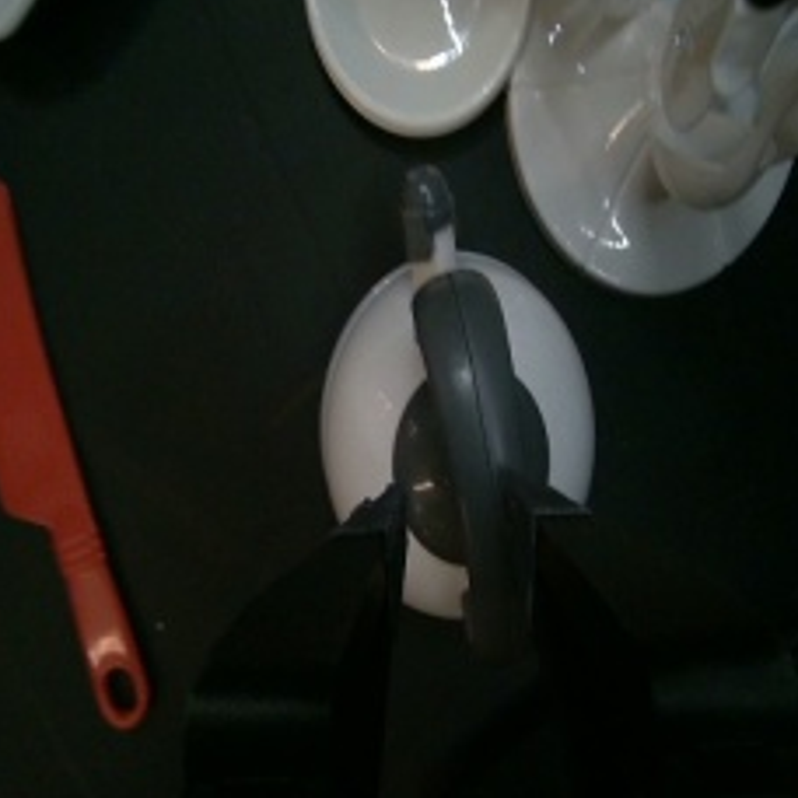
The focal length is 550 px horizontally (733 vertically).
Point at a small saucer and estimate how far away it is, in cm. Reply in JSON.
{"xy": [418, 36], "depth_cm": 22.1}
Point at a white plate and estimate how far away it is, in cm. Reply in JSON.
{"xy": [582, 162], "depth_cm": 22.1}
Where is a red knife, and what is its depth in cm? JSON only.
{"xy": [61, 449], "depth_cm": 23.9}
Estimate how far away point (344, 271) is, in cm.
23.6
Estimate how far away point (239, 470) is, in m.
0.240
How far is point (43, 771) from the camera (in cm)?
25.1
